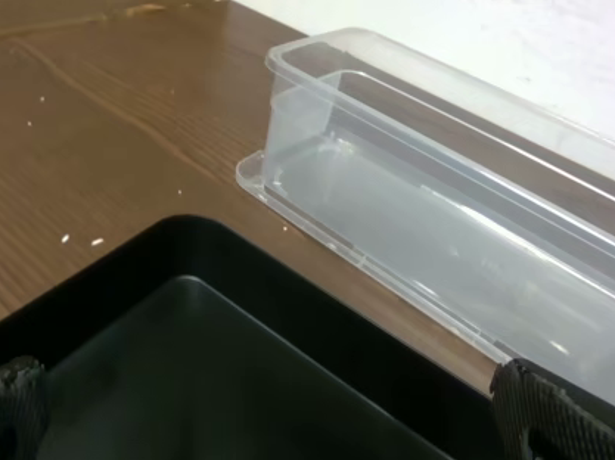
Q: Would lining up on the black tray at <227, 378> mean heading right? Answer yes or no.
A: no
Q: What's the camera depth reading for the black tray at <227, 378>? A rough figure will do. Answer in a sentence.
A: The distance between the camera and the black tray at <227, 378> comes out to 24cm.
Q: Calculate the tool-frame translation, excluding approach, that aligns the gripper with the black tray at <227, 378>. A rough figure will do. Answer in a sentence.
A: To line the gripper up with the black tray at <227, 378> in its own frame, it should move 2cm left and 11cm down.
